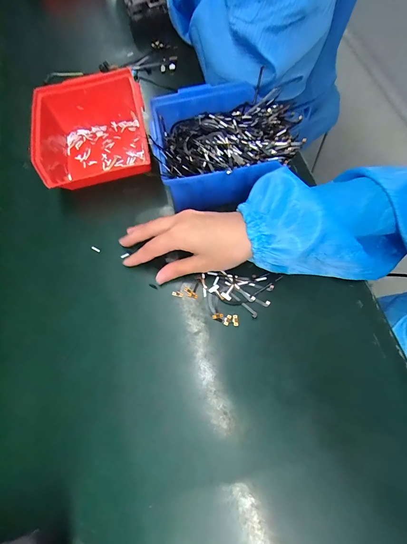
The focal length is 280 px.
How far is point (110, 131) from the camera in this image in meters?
0.40

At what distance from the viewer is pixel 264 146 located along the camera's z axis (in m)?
0.31

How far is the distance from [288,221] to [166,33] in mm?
441

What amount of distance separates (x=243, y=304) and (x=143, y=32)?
487 millimetres

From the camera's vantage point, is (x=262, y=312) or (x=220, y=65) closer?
(x=262, y=312)

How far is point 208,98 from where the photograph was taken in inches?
13.03

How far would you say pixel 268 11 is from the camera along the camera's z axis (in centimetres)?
31.8

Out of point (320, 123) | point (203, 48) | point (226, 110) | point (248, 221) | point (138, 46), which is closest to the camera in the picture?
point (248, 221)

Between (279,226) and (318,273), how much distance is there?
0.08 meters

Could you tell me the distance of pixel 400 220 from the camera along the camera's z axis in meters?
0.28

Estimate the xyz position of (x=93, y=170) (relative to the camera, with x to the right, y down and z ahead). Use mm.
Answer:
(-144, -132, 373)

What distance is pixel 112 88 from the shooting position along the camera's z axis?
36.3 centimetres

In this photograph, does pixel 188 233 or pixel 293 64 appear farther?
pixel 293 64

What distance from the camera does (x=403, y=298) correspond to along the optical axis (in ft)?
1.26

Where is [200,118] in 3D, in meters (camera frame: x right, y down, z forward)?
(-0.003, -0.180, 0.335)

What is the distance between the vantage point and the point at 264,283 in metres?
0.30

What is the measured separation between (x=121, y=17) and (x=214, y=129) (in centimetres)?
43.8

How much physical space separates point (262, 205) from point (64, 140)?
0.31 meters

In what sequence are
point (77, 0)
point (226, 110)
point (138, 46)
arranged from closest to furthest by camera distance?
1. point (226, 110)
2. point (138, 46)
3. point (77, 0)

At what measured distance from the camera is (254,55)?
337 millimetres

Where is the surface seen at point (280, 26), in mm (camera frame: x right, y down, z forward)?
(88, -278, 322)

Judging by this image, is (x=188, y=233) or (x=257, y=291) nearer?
(x=188, y=233)

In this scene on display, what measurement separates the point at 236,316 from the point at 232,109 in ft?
0.81
